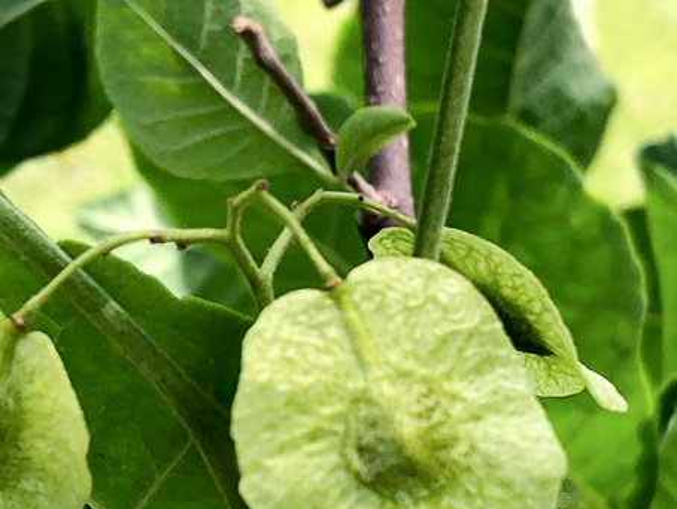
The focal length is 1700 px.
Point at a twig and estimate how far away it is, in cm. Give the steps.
Position in the image: (303, 102)
Edge pixels: (237, 18), (386, 206)
Span in pixels = √((386 - 237)² + (206 - 18)²) = 240 px
Actual span ≈ 2.0 cm
Depth = focal length × actual span / span in pixels = 1700 × 2.0 / 240 = 14.2 cm
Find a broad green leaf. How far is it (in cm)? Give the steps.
Position in the image: (585, 297)
Edge pixels: (495, 121), (630, 485)
Span in pixels = √((630 - 495)² + (485 - 121)²) = 388 px
Actual span ≈ 3.7 cm
Depth = focal length × actual span / span in pixels = 1700 × 3.7 / 388 = 16.2 cm
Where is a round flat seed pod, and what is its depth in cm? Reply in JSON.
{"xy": [392, 436], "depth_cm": 9.9}
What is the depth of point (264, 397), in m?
0.097
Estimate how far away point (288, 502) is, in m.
0.097
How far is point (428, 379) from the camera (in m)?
0.099
